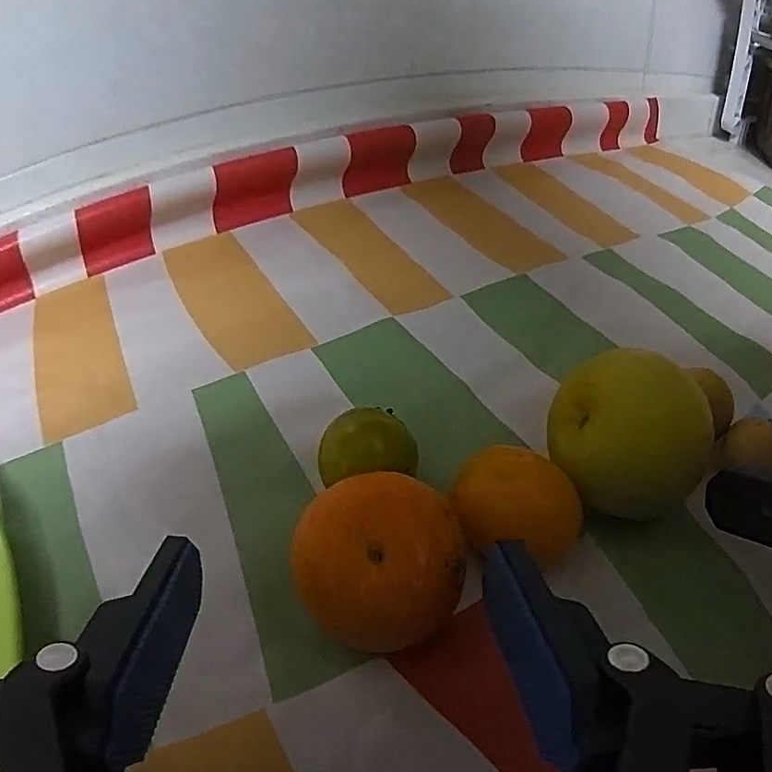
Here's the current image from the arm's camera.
- the large round orange at pixel (375, 548) span across (centimetres): 3.8
- range to the large round orange at pixel (375, 548) (centimetres): 11.6
